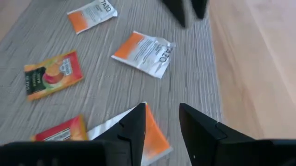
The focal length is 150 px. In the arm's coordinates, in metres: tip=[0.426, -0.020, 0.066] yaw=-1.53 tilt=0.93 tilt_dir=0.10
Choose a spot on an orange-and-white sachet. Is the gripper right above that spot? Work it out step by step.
Orange-and-white sachet: at (150, 134)
Going straight down, the gripper lands at: (165, 134)
Error right in the picture ≈ -0.017 m
Error up in the picture ≈ 0.000 m
Picture right, in the arm's axes = (cos(yaw), sin(yaw)) = (cos(-1.53), sin(-1.53)) = (0.041, -0.999)
Picture up, in the arm's axes = (-sin(yaw), cos(yaw)) = (0.999, 0.041)
Move = error right · picture right + error up · picture up = -0.017 · (0.041, -0.999) + 0.000 · (0.999, 0.041) = (-0.001, 0.017) m
New position = tip + move = (0.426, -0.020) + (-0.001, 0.017) = (0.425, -0.003) m
Length of the move = √((-0.001)² + 0.017²) = 0.017 m
Lined up (within 0.02 m)? 0.017 < 0.02, so yes
